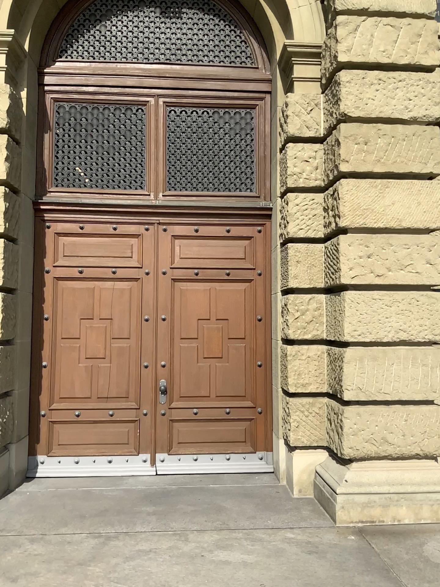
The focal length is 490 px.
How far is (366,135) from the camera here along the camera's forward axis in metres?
4.46

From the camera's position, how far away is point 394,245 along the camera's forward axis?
4371 mm

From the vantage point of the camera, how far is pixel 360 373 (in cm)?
432

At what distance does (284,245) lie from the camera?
4.97 m

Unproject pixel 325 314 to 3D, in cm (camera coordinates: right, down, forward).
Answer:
(100, 25, 459)

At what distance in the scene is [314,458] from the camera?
456 cm

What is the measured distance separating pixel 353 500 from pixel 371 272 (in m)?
1.93

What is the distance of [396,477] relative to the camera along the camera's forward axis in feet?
13.5

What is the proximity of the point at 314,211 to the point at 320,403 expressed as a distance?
6.09 feet

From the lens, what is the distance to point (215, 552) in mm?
3463

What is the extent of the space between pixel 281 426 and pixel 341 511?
3.68ft

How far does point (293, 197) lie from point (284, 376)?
1.81 m

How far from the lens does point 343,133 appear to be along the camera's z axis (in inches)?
177

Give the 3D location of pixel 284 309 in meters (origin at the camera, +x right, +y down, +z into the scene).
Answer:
(0.65, 0.22, 4.89)

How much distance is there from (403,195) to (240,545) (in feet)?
10.6

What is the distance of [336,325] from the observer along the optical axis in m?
4.53

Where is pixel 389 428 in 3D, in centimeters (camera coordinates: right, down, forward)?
(148, 123, 425)
